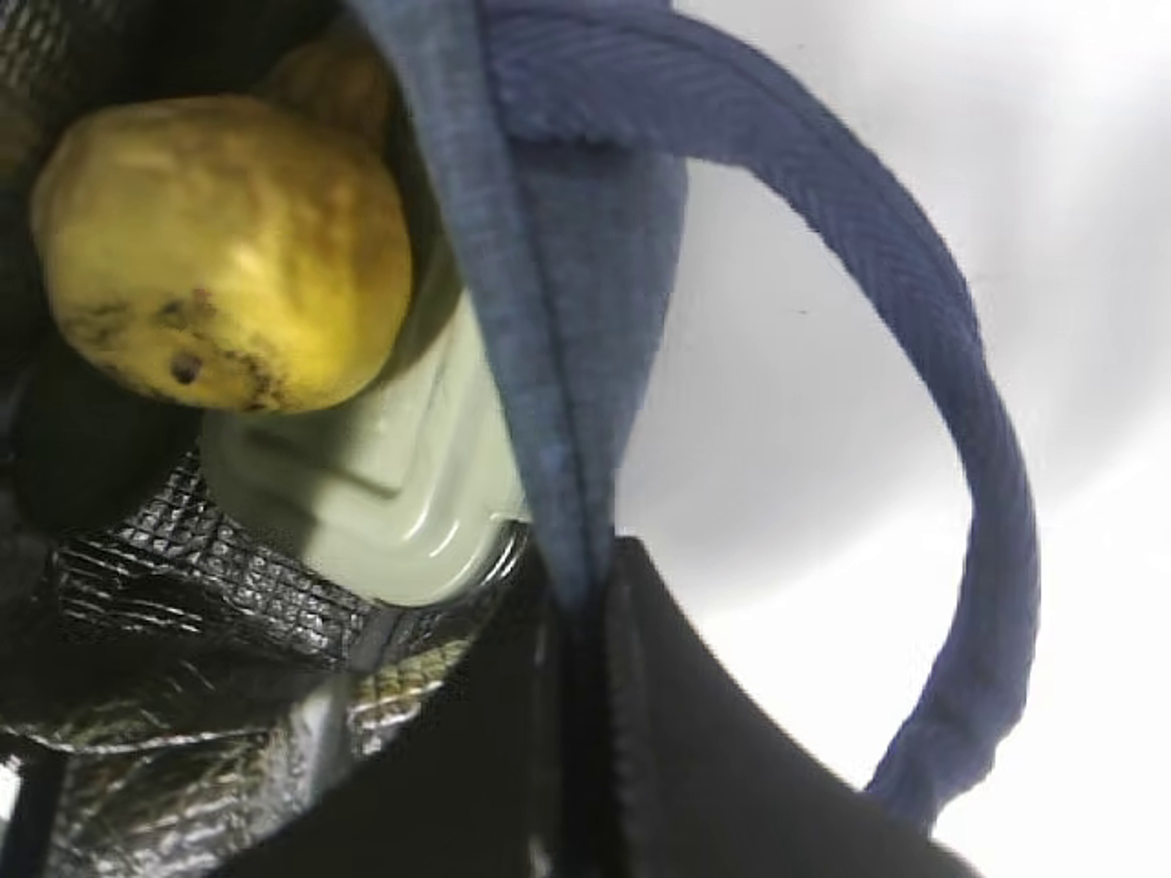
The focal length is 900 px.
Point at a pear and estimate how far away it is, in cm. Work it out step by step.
Pixel: (222, 247)
Opposite edges: (222, 96), (222, 408)
Span in pixels = 408 − 96 = 312 px
True span ≈ 6.4 cm
Depth = focal length × true span ÷ span in pixels = 900 × 6.4 ÷ 312 = 18.5 cm
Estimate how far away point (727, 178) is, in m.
0.260
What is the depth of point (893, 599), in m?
0.237
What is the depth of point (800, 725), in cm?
24.5
